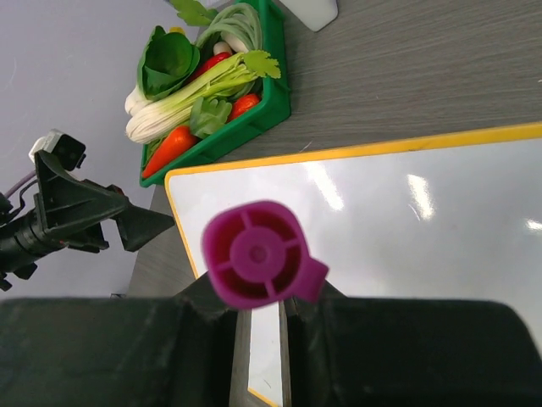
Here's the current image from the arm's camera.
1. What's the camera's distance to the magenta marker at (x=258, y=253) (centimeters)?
6.7 centimeters
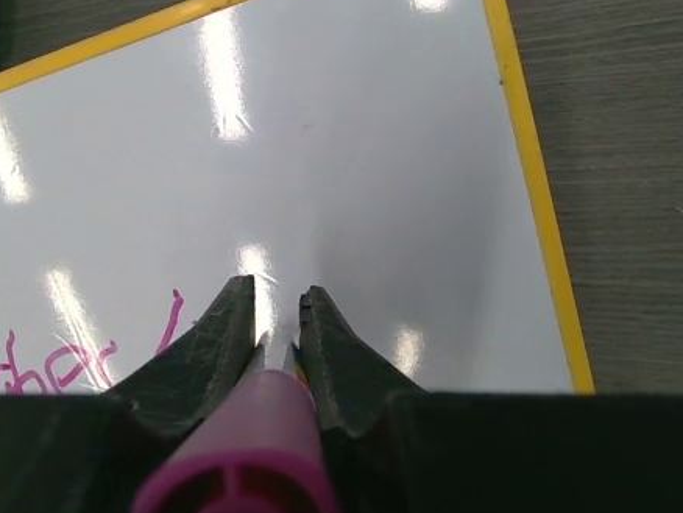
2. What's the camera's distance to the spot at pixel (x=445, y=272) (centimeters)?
18.4 centimeters
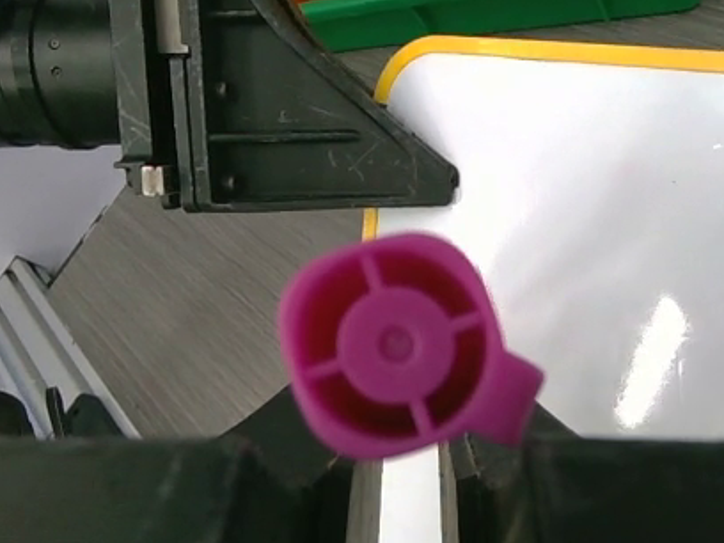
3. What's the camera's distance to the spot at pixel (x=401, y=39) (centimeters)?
48.9 centimeters
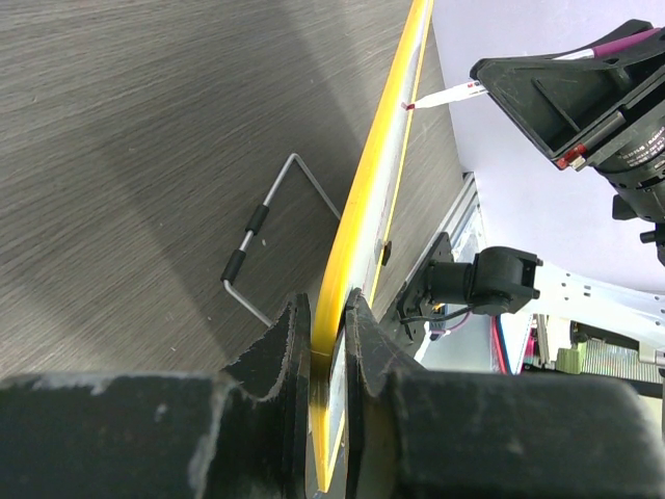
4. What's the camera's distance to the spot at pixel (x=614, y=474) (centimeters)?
3.0 centimeters
